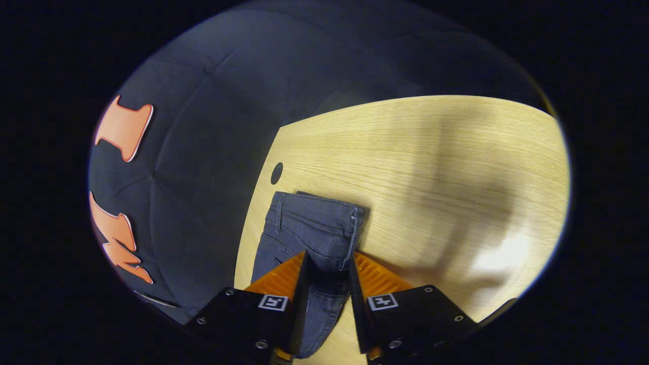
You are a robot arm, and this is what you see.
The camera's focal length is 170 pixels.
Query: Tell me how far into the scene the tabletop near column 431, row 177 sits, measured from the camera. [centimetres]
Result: About 10.6 cm.
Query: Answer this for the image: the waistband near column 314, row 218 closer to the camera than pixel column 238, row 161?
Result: Yep.
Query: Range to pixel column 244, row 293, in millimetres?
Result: Approximately 63 mm.
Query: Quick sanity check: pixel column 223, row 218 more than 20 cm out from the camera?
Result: Yep.
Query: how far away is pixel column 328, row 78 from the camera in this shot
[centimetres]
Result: Maybe 39.0 cm.
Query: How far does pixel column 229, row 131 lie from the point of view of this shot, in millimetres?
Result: Somewhere near 377 mm.
